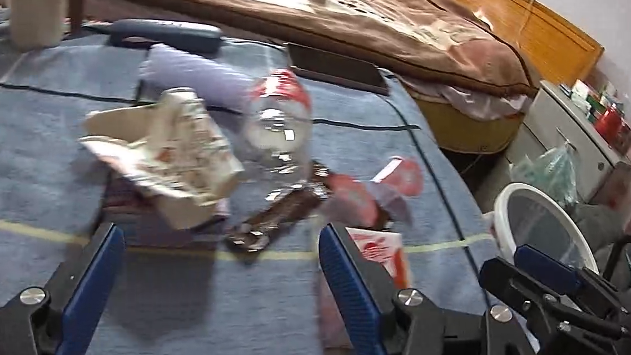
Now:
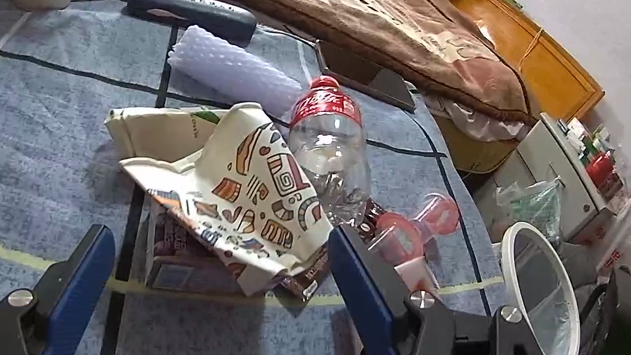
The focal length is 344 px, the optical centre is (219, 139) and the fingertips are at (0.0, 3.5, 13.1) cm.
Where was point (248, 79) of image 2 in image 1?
[205, 81]
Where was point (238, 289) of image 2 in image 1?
[191, 244]
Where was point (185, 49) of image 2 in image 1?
[152, 65]
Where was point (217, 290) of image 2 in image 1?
[174, 245]
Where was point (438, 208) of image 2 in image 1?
[399, 169]
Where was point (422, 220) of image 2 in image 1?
[381, 181]
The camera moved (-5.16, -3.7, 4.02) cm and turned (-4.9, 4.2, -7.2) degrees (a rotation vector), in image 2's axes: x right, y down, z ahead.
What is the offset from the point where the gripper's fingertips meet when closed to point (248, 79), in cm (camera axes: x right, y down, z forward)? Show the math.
Same point in image 1: (205, 81)
Lens distortion: small
Without the rotation = (205, 81) rotated by (4.9, -4.2, 7.2) degrees = (189, 47)
Disparity in x = 189 - 248 = -59 px
Pixels from centre = 189 - 219 = -30 px
Depth = (focal length * move right - pixels from centre * move ahead) / disparity = (344 * (-5.16) - (-30) * 4.02) / (-59) = (-1775.04 - (-120.6)) / (-59) = -1654.44 / (-59) = 28.0 cm
Right of the camera = (x - centre x) * depth / focal length = (248 - 219) * 28.0 / 344 = 2.4 cm
Down from the camera = (y - centre y) * depth / focal length = (79 - 139) * 28.0 / 344 = -4.9 cm
Offset = (right, down, depth) - fingertips = (2.4, -4.9, 28.0) - (0.0, 3.5, 13.1) = (2.4, -8.4, 14.9) cm
Between the fingers? no
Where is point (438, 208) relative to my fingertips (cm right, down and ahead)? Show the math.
Same point in image 1: (399, 169)
Lens distortion: too large to triangulate
Depth ~ 24.0 cm
Right of the camera ~ 18.2 cm
Down from the camera ~ 5.8 cm
Offset = (right, down, depth) - fingertips = (18.2, 5.8, 24.0) - (0.0, 3.5, 13.1) = (18.2, 2.3, 10.9) cm
Between the fingers? no
